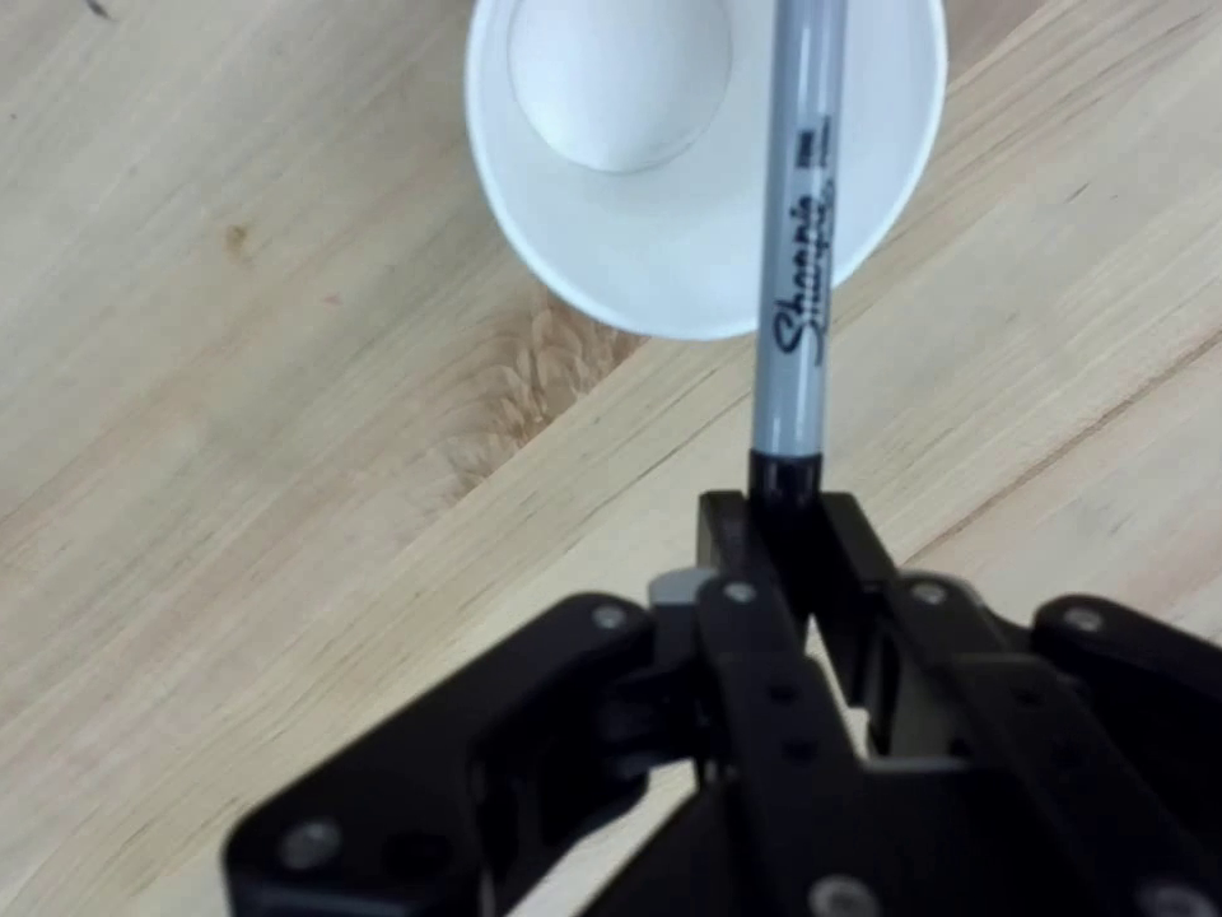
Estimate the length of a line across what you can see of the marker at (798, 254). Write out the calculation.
True size ≈ 1.2 cm
Opposite edges: (762, 252), (833, 256)
Size in the image = √((833 - 762)² + (256 - 252)²) = 71 px
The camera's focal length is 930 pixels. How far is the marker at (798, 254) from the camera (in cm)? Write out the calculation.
Distance from the camera = focal length · true size / size in the image = 930 · 1.2 / 71 = 15.7 cm
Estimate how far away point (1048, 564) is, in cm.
38.2
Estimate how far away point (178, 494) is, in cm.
30.5
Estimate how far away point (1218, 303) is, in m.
0.34
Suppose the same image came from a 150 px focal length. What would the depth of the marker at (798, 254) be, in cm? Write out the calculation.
Distance from the camera = focal length · true size / size in the image = 150 · 1.2 / 71 = 2.5 cm
